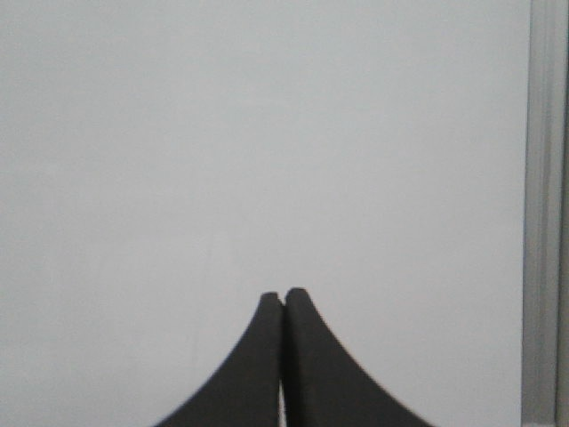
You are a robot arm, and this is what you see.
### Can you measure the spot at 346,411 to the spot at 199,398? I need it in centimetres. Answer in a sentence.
distance from the spot at 346,411 to the spot at 199,398 is roughly 2.3 centimetres

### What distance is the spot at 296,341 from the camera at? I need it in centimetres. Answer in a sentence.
Relative to the camera, the spot at 296,341 sits at a depth of 8.7 centimetres.

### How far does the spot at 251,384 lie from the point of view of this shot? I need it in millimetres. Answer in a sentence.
The spot at 251,384 lies at roughly 72 millimetres from the camera.

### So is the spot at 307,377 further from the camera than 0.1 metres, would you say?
No.

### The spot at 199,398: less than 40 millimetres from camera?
No.

